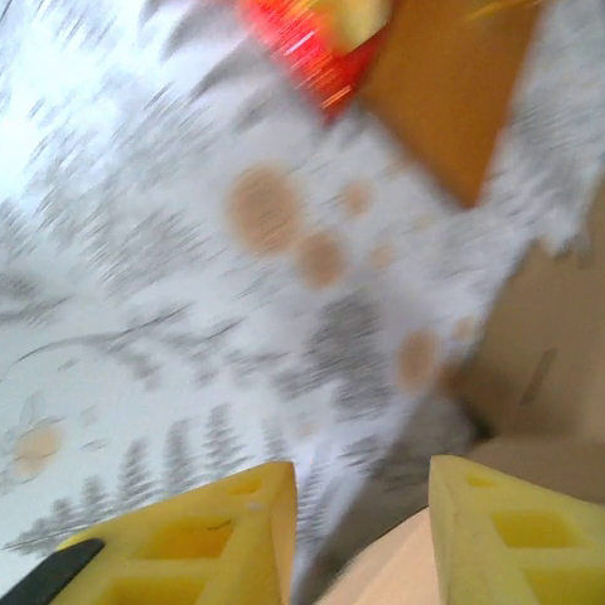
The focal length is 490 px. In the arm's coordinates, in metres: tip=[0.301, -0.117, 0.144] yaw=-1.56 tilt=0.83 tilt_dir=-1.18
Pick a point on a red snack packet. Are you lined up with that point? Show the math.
Red snack packet: at (329, 72)
Spot straight below the gripper: (109, 352)
Offset right in the image ~ 0.099 m
Offset up in the image ~ 0.114 m
Image right, in the arm's axes = (cos(yaw), sin(yaw)) = (cos(-1.56), sin(-1.56)) = (0.011, -1.000)
Image up, in the arm's axes = (-sin(yaw), cos(yaw)) = (1.000, 0.011)
Move = offset right * image right + offset up * image up = 0.099 * (0.011, -1.000) + 0.114 * (1.000, 0.011) = (0.115, -0.098) m
Target = tip + move = (0.301, -0.117) + (0.115, -0.098) = (0.416, -0.215) m
Length of the move = sqrt(0.115**2 + (-0.098)**2) = 0.151 m
Lined up (within 0.02 m)? 0.151 >= 0.02, so no
